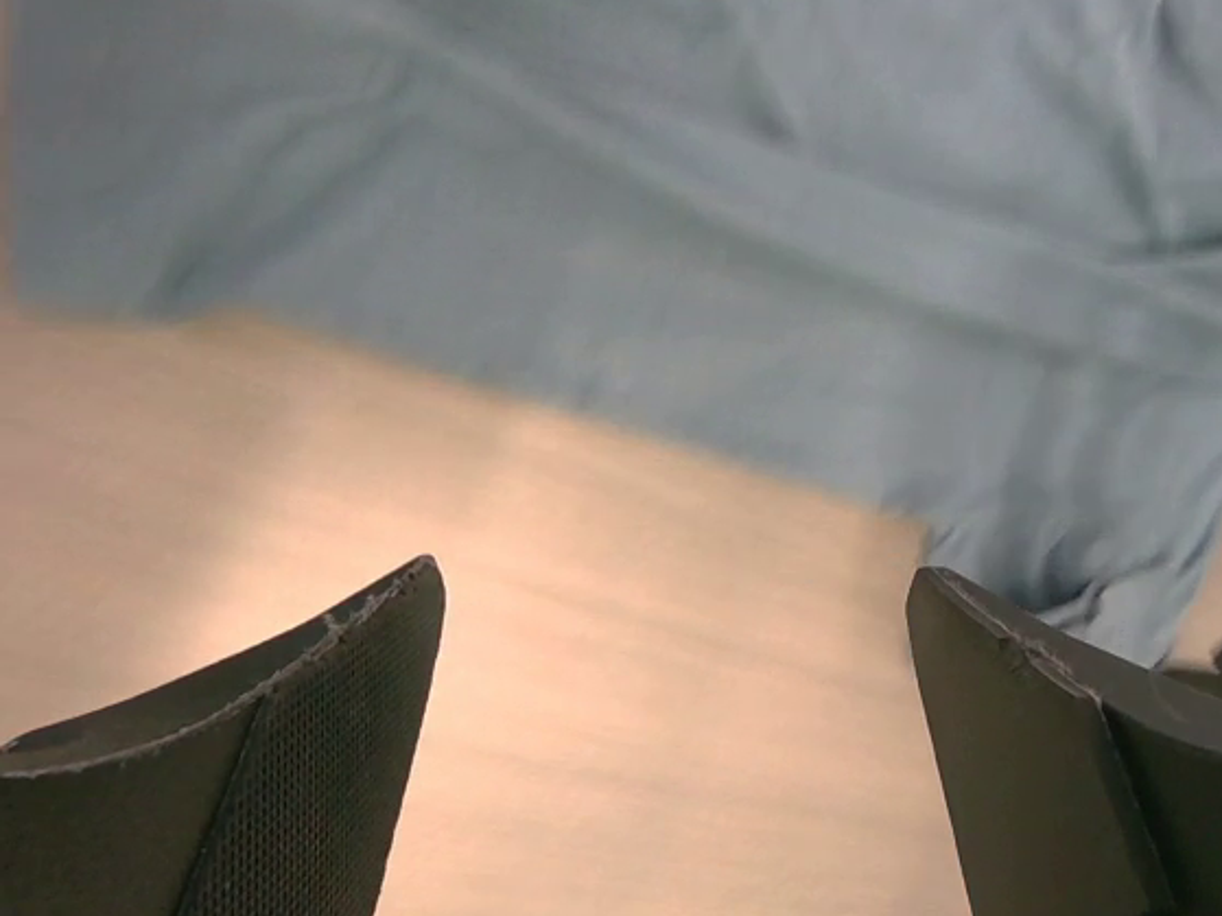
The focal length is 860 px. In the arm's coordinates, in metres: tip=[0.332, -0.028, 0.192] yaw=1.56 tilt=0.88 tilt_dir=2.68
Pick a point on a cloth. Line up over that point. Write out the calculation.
Cloth: pixel (958, 235)
Going straight down, the gripper lands at: (451, 473)
Gap right in the image: about 0.232 m
Gap up in the image: about 0.101 m
Image right, in the arm's axes = (cos(yaw), sin(yaw)) = (cos(1.56), sin(1.56)) = (0.011, 1.000)
Image up, in the arm's axes = (-sin(yaw), cos(yaw)) = (-1.000, 0.011)
Move = gap right * image right + gap up * image up = 0.232 * (0.011, 1.000) + 0.101 * (-1.000, 0.011) = (-0.098, 0.233) m
Goal = tip + move = (0.332, -0.028) + (-0.098, 0.233) = (0.234, 0.205) m
Length of the move = sqrt((-0.098)^2 + 0.233^2) = 0.253 m
Lined up to begin with (within 0.02 m)? 0.253 >= 0.02, so no
